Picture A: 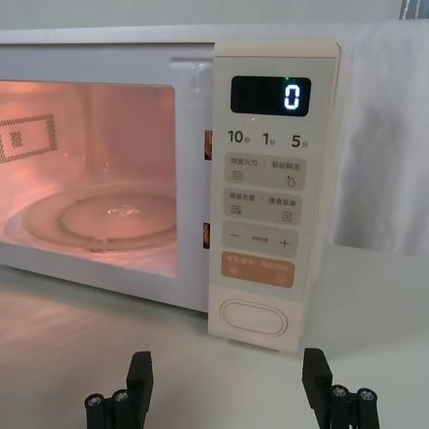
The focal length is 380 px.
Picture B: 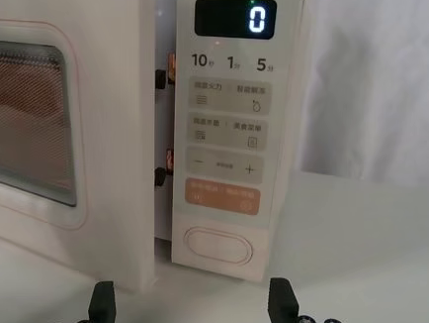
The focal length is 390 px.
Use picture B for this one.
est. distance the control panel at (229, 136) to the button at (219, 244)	95 millimetres
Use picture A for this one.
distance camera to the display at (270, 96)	254 millimetres
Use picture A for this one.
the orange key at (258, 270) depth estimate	306 millimetres
